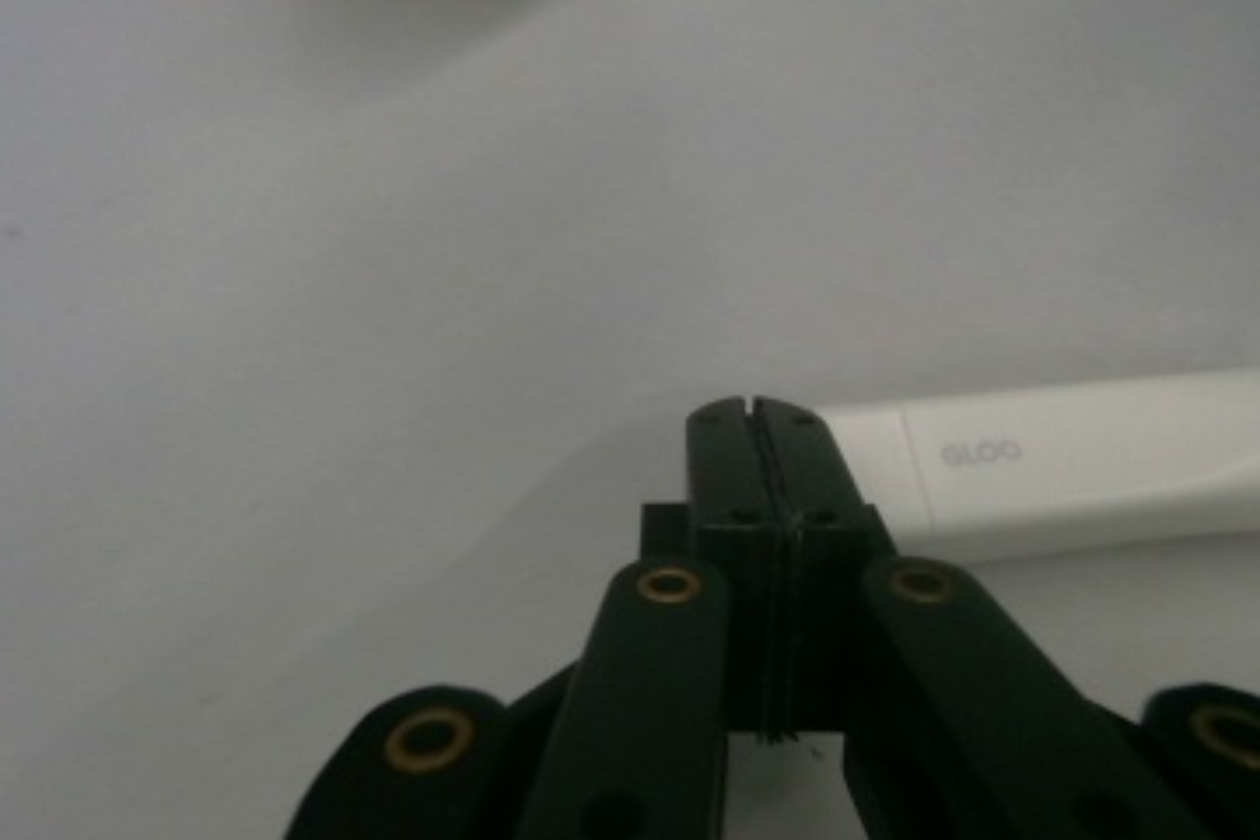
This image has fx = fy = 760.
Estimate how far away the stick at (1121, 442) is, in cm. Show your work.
Actual size ~ 2.2 cm
Edge pixels: (1116, 382), (1130, 542)
Size in the image = sqrt((1130 - 1116)**2 + (542 - 382)**2) = 161 px
Distance = focal length * actual size / size in the image = 760 * 2.2 / 161 = 10.4 cm
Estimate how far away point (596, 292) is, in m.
0.130
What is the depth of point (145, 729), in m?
0.094
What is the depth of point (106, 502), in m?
0.108
